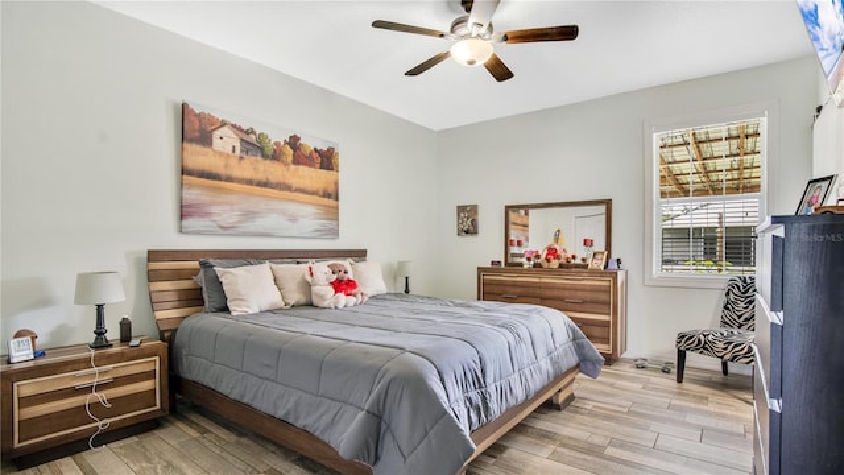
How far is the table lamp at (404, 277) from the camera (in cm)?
487.5
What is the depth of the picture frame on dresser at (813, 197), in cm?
264.5
